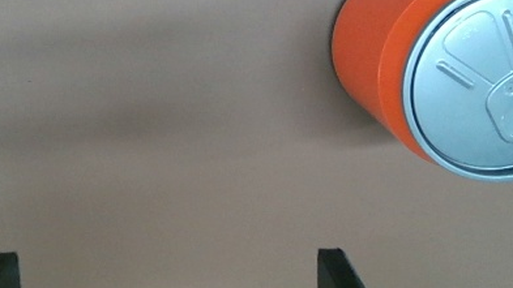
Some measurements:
Query: What left-right and up-down translation of the end effector aligns it with the can seen at (x=482, y=64), leaving depth alone? Write numbers in words.
Result: right twenty-three centimetres, up four centimetres
Query: To center the grey lid seen at (x=508, y=84) on the gripper's axis, what sideways and vertical motion is required? Write numbers in words.
Result: right twenty-five centimetres, up two centimetres
Query: What's the depth of the grey lid seen at (x=508, y=84) in this frame? Write numbers in words.
Result: thirty-nine centimetres
Query: What is the projected distance from the fingertips to the can seen at (x=482, y=64) along the approach direction? Write numbers in words.
Result: twenty-three centimetres
